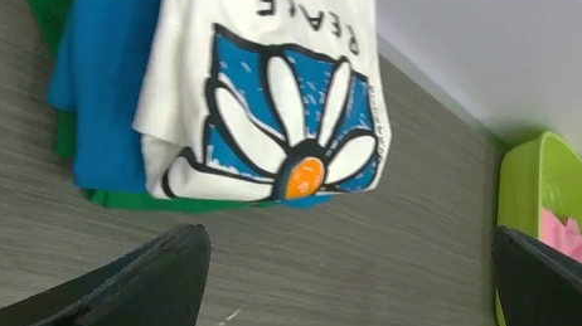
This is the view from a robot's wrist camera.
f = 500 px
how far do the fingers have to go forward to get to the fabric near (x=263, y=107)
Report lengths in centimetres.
16.4 centimetres or so.
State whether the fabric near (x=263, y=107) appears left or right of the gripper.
Left, no doubt.
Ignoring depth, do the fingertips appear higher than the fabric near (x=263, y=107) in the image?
No.
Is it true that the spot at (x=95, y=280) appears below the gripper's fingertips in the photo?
Yes.
